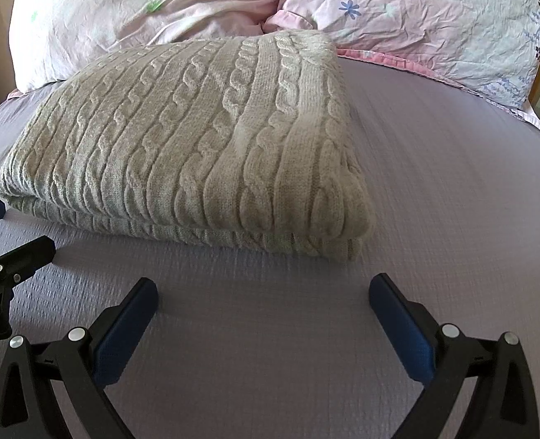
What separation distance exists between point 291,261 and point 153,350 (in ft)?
0.26

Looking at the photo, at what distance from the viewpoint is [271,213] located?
0.09 m

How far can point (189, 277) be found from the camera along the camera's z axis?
0.377ft

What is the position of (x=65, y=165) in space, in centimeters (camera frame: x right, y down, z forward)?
(-10.4, -2.6, 9.7)

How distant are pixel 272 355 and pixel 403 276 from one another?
7.4 cm

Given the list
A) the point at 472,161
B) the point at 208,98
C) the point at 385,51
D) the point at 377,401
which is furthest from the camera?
the point at 385,51

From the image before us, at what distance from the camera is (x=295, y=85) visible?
0.12m

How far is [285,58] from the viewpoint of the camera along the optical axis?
13.8cm

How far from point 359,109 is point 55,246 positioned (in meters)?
0.25

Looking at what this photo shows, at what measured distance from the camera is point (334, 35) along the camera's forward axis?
243 mm

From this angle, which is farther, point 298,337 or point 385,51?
point 385,51

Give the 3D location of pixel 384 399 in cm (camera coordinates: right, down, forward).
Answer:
(5.0, 7.9, 8.3)

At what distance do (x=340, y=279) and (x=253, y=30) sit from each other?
29.7 cm

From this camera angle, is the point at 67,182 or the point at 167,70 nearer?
the point at 67,182

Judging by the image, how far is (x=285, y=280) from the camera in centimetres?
11.7

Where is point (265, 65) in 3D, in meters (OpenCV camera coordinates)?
(-0.002, -0.093, 0.134)

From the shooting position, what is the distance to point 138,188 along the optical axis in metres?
0.09

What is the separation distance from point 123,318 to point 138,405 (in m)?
0.05

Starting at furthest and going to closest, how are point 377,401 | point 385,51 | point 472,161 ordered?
1. point 385,51
2. point 472,161
3. point 377,401

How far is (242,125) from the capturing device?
0.345 feet

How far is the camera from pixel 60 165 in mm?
97

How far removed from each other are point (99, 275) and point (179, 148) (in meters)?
0.08

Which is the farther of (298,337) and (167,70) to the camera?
(167,70)
